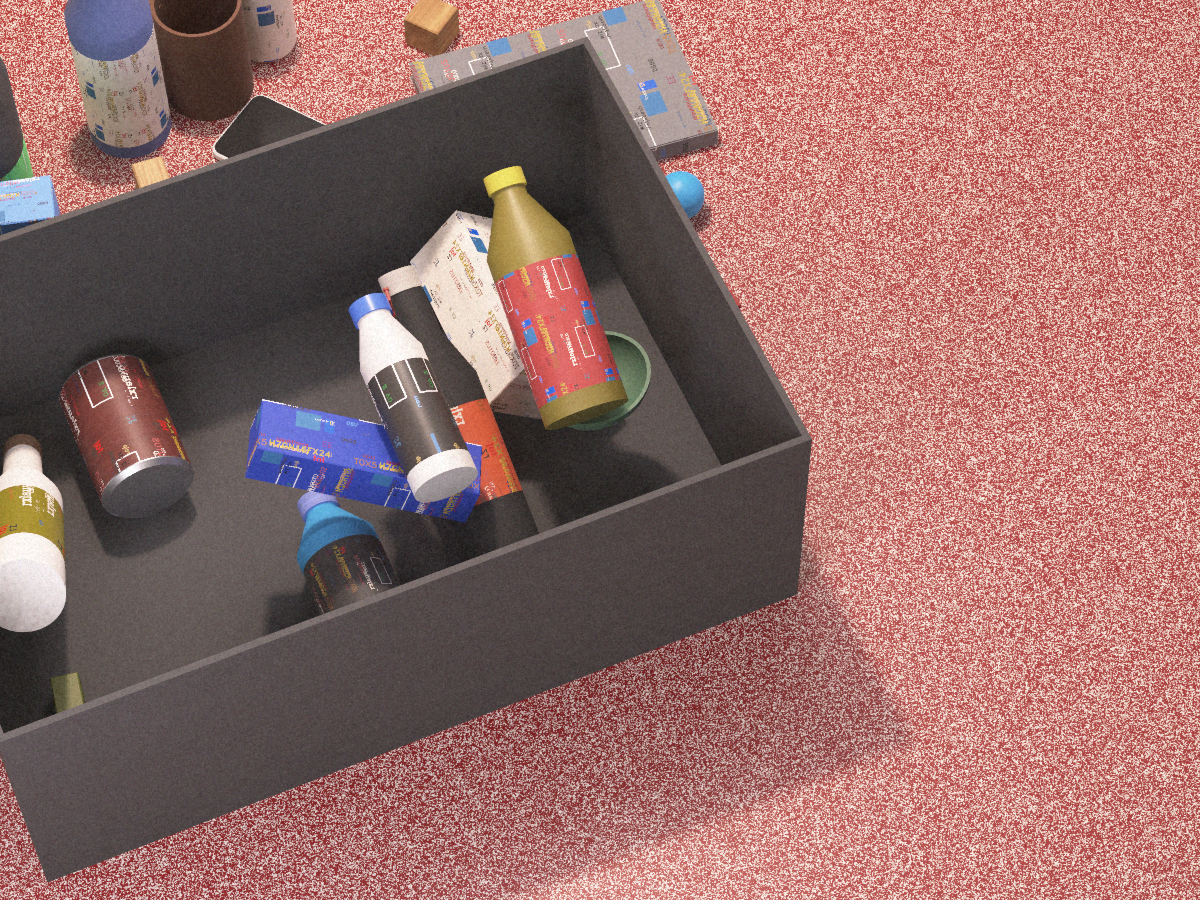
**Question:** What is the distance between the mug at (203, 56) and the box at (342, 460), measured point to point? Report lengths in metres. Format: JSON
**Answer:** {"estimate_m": 0.46}

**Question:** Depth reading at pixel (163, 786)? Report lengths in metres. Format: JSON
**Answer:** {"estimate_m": 2.29}

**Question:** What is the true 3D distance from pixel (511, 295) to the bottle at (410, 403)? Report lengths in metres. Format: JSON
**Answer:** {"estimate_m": 0.12}

